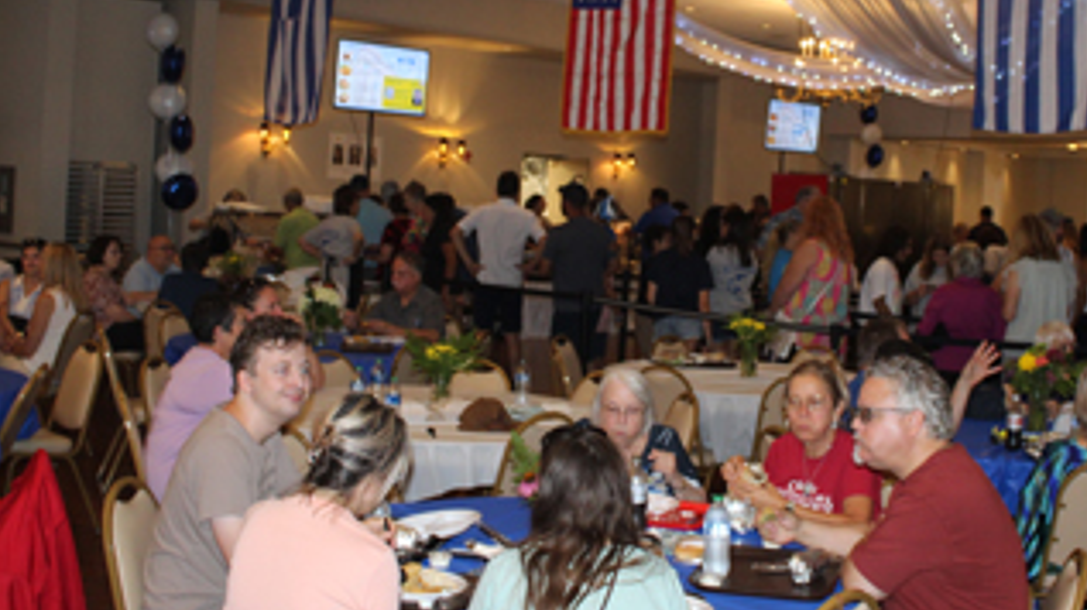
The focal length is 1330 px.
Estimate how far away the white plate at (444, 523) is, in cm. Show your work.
Endpoints: (397, 522), (481, 516)
True span ≈ 24.1 cm
Span in the image = √((481 - 397)² + (522 - 516)²) = 84 px
Depth = focal length · true span / span in the image = 1330 · 24.1 / 84 = 381.6 cm
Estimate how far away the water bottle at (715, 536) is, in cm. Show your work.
Endpoints: (719, 498), (714, 586)
True span ≈ 22.4 cm
Span in the image = √((719 - 714)² + (586 - 498)²) = 88 px
Depth = focal length · true span / span in the image = 1330 · 22.4 / 88 = 338.5 cm
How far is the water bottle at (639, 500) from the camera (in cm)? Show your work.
Endpoints: (641, 472), (641, 527)
True span ≈ 15.9 cm
Span in the image = 527 - 472 = 55 px
Depth = focal length · true span / span in the image = 1330 · 15.9 / 55 = 384.5 cm
